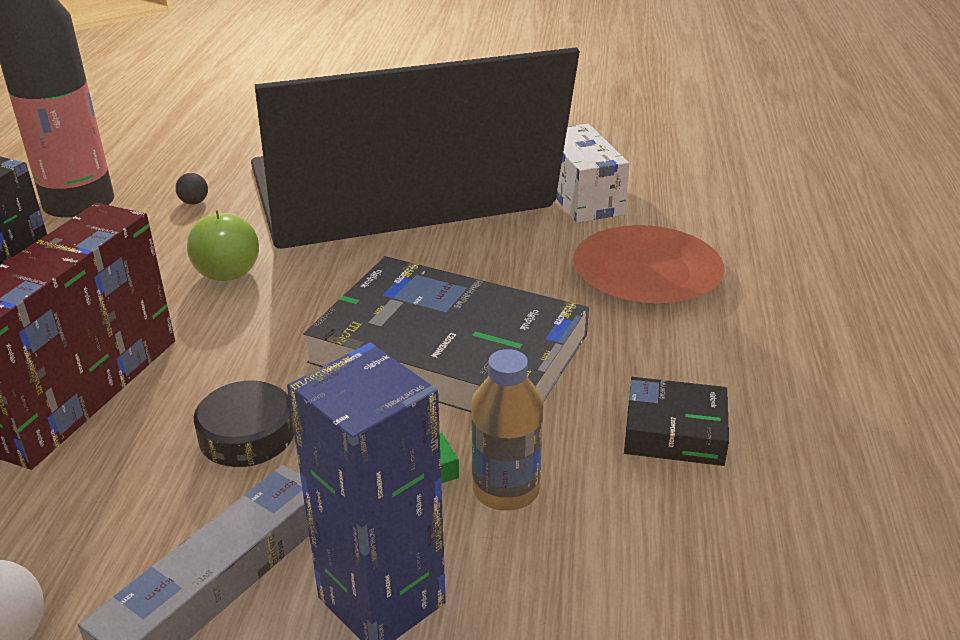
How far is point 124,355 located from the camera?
93.2 cm

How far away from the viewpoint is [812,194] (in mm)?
1263

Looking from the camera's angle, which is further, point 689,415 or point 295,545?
point 689,415

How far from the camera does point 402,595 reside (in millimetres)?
685

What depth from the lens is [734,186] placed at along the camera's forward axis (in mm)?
1282

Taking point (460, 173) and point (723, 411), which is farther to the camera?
point (460, 173)

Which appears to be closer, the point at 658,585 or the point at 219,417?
the point at 658,585

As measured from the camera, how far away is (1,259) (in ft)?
2.938

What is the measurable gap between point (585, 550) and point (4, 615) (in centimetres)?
41.9

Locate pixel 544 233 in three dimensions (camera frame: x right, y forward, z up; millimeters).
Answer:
(78, 1183, 104)

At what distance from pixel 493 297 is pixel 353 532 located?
0.415 m

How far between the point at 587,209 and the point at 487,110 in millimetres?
188

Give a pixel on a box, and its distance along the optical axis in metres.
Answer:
(591, 176), 1.173 metres

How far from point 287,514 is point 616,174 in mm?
621

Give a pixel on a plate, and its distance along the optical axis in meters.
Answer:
[648,264], 1.116 meters

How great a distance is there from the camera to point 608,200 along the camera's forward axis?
3.936 ft

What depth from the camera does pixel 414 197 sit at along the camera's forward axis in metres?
1.158

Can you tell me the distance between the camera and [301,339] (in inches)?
39.62

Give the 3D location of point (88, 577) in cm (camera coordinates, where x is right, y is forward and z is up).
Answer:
(-30.0, 75.2, -19.7)
